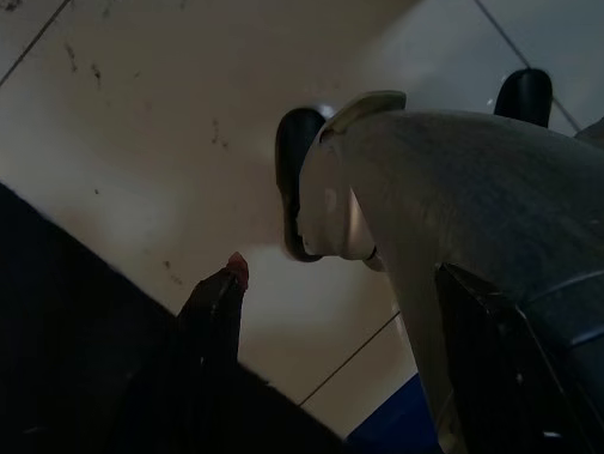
(1) How far away does point (479, 61) sit from the point where this was shot? Tell me briefly.
Solution: Depth: 55.7 centimeters.
(2) how far away is point (8, 201) from the camera in this shot
Answer in a sentence.
Solution: Point (8, 201) sits about 56.2 centimeters away.
(3) Give the 3D distance separating point (183, 96) and point (61, 230). Tell me briefly.
Solution: Close to 21.4 centimeters.
(4) the depth at point (183, 96)? Tell me briefly.
Solution: 54.7 centimeters, roughly.
(5) How far is point (67, 205) from point (479, 61)? Tell me briefly.
Solution: 50.5 centimeters
(6) Between point (355, 383) and point (8, 201), what's the distance? Tell me briefly.
Solution: 49.0 centimeters
(7) What distance is point (518, 191) from the camera at? Tell me briefly.
Solution: Around 13.3 centimeters.
(8) What's the depth to point (355, 383)? Tell me briefly.
Solution: Estimated at 67.1 centimeters.
